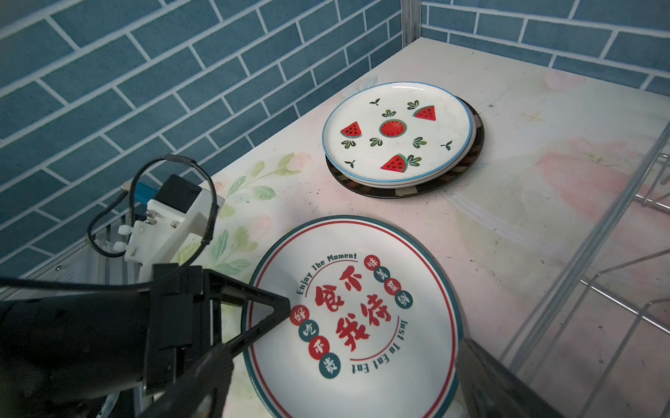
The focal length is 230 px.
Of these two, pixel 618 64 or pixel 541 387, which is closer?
pixel 541 387

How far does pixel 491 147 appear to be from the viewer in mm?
333

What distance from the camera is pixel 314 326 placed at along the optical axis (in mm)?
233

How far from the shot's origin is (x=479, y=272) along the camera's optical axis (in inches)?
9.84

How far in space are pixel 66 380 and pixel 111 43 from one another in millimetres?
421

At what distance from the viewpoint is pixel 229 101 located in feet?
1.49

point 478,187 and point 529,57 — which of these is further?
point 529,57

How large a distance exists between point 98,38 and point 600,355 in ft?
2.14

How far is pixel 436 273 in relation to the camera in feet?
0.79

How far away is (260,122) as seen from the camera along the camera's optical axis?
1.673ft

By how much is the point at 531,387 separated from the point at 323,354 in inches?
6.91

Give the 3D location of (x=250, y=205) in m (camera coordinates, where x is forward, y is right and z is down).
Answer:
(0.391, -0.150, -0.021)

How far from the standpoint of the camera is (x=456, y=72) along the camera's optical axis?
0.45m

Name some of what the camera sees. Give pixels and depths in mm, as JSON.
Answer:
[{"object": "Chinese-lettered plate", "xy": [355, 315], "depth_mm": 235}]

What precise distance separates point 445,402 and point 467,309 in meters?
0.08

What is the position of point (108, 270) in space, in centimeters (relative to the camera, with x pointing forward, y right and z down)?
(39.0, -38.7, 7.9)

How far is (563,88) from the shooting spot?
0.36 metres

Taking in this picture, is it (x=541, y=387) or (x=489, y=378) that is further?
(x=541, y=387)
